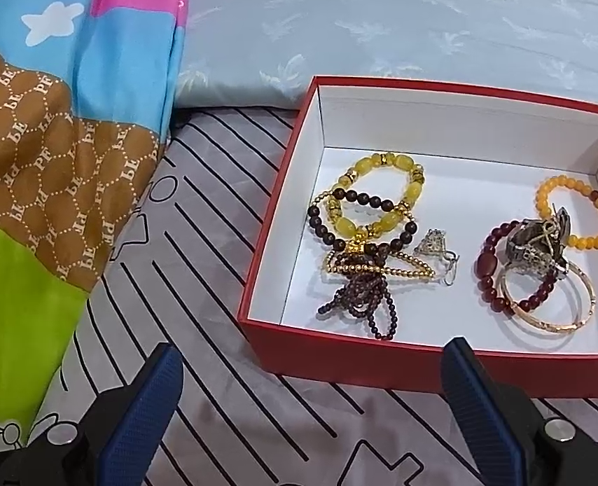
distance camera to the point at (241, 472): 20 centimetres
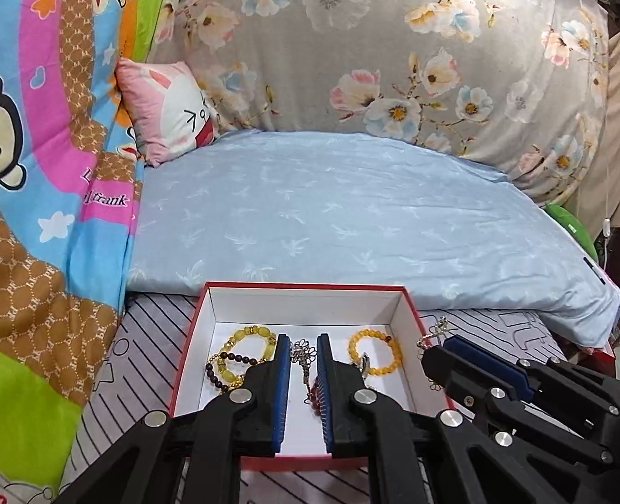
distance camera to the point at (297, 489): 17 centimetres
